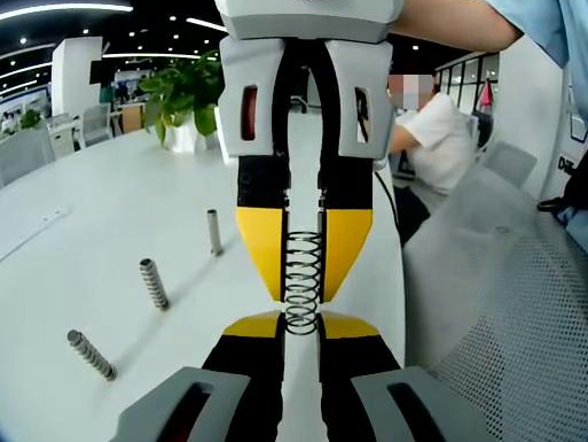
Could you check if the bare metal pin located at (x=214, y=232) is closer to the camera than 12 cm? Answer in JSON. Answer: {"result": false}
How far is the bare metal pin located at (x=214, y=232) to the spot at pixel (x=289, y=403)? (in cm) No need to be exact. Answer in JSON. Answer: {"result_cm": 20}
the camera and the spot at pixel (x=455, y=340) more than 9 cm apart? Answer in JSON. Answer: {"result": true}
How far from the camera would you say the spot at pixel (x=186, y=218) is? (in cm) No need to be exact. Answer in JSON. Answer: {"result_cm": 35}
Please report how much more distance separates the camera from the spot at pixel (x=484, y=176) than from the spot at pixel (x=335, y=273). (in cm) No need to be exact. Answer in JSON. Answer: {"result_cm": 11}
The spot at pixel (x=185, y=229) is how far from the camera? (in cm) No need to be exact. Answer in JSON. Answer: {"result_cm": 33}
is the spot at pixel (x=289, y=403) more distant from the lens than the spot at pixel (x=204, y=124)
Answer in JSON. Answer: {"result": false}
In the actual world, the spot at pixel (x=204, y=124) is how far from the spot at pixel (x=335, y=273)? (in cm) No need to be exact. Answer in JSON. Answer: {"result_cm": 59}
